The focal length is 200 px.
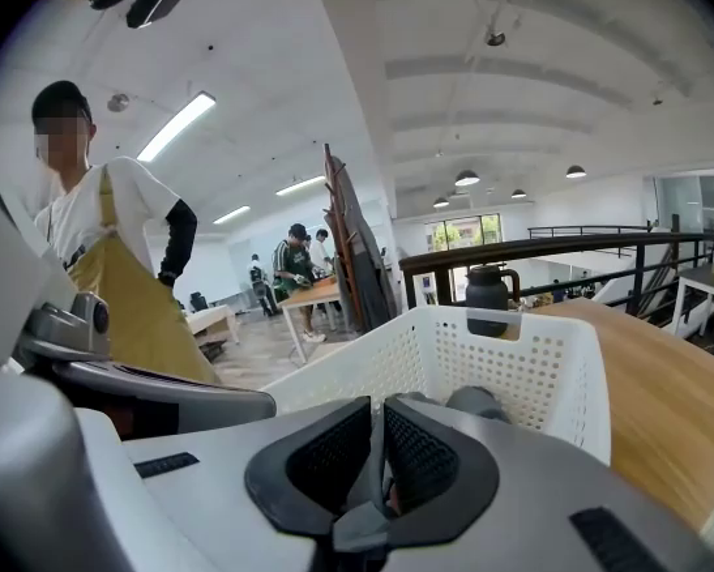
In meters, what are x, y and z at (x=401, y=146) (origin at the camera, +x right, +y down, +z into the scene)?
(0.944, -3.213, 3.949)

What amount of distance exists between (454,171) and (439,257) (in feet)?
18.50

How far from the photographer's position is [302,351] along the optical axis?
2.02m

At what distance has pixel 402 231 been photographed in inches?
249.11

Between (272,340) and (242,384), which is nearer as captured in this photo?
(242,384)

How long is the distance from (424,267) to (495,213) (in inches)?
268.99

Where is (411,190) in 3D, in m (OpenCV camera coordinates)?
(1.679, -3.070, 5.764)

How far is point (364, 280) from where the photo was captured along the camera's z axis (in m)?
1.09

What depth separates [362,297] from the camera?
3.619ft

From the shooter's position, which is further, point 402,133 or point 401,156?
point 401,156

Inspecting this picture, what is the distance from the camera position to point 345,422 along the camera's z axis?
76mm

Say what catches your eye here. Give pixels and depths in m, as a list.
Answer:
- basket (539, 357): 0.173 m

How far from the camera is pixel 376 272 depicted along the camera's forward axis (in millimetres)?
1120

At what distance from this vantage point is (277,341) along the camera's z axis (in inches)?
114.30

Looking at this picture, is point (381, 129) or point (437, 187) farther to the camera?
point (437, 187)

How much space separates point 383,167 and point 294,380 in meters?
2.82

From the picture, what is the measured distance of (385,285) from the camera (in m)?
1.15

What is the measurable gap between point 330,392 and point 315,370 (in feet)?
0.12
